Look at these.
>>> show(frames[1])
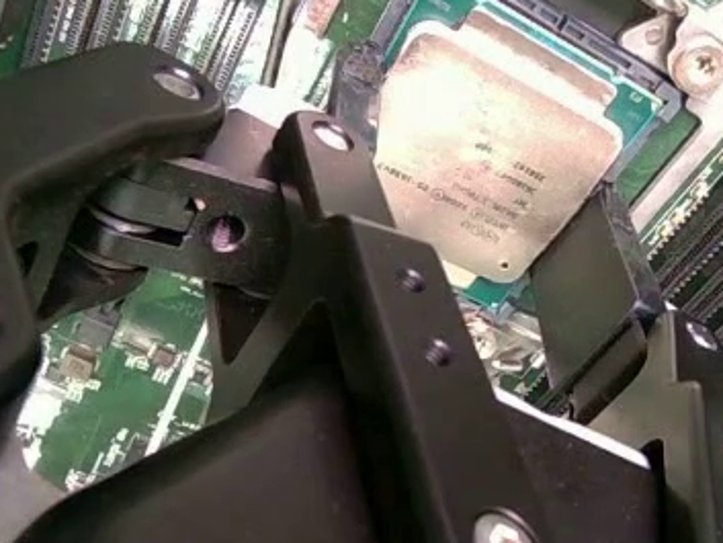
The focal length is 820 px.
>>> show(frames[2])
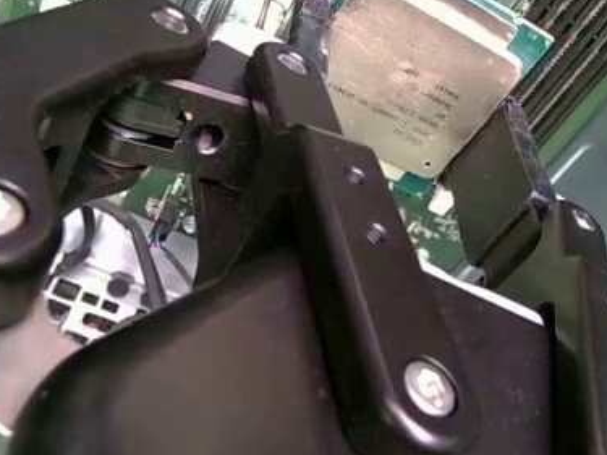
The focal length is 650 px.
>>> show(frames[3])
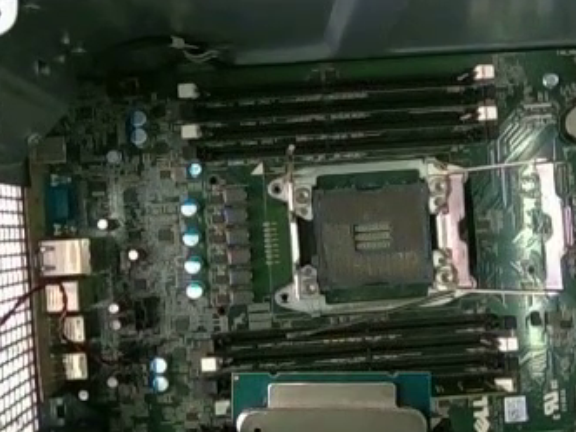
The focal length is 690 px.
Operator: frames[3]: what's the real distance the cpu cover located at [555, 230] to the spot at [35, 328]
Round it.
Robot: About 0.24 metres.
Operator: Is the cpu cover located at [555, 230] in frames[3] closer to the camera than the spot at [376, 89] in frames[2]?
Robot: No.
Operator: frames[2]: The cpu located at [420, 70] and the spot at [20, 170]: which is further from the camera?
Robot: The cpu located at [420, 70].
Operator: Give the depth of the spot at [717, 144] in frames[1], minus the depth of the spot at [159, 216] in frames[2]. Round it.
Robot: -0.13 metres.
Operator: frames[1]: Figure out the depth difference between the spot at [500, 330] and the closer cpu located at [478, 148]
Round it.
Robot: About 0.03 metres.
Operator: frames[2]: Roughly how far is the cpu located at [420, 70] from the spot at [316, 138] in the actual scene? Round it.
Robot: About 0.06 metres.
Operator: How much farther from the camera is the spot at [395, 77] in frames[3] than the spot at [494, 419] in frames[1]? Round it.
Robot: 0.28 metres.
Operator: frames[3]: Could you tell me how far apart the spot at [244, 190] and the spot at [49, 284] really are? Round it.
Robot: About 0.10 metres.
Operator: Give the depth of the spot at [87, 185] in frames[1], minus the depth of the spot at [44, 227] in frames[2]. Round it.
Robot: 0.03 metres.
